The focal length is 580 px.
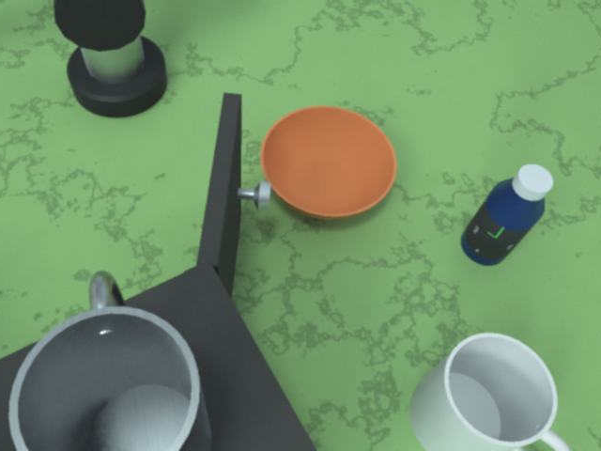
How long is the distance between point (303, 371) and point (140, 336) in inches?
11.89

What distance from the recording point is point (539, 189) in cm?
50.5

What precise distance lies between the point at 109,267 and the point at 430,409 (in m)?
0.326

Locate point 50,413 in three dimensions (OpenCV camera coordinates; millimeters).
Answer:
(-107, 81, 242)

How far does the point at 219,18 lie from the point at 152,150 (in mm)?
230

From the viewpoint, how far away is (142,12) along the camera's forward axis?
552 millimetres

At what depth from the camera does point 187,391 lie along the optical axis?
0.982 feet

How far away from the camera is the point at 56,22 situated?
0.535m

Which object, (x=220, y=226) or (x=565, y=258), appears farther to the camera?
(x=565, y=258)

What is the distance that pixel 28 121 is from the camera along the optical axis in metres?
0.643

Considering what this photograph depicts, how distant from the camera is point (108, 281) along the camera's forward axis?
254 mm

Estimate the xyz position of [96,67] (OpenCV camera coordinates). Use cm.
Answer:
(-22.3, -17.2, 61.8)

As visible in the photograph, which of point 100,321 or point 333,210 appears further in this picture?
point 333,210

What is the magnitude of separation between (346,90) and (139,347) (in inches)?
20.32

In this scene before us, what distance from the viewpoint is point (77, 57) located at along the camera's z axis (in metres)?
0.652

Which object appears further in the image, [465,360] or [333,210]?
[333,210]

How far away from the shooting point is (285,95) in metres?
0.697
